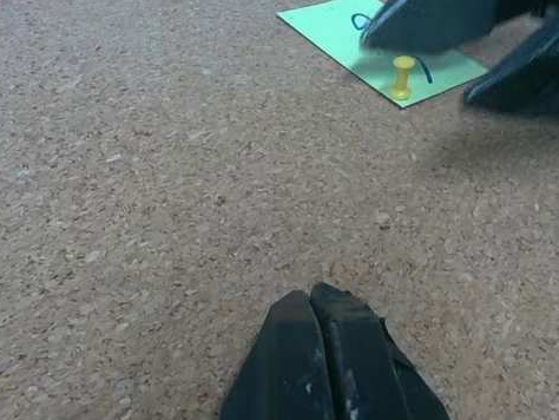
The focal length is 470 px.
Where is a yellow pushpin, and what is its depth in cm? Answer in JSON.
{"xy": [399, 91], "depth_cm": 16.0}
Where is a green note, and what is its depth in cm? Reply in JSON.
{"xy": [326, 24], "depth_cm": 19.2}
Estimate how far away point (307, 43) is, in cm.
18.2
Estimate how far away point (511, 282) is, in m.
0.116
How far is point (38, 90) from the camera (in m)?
0.149
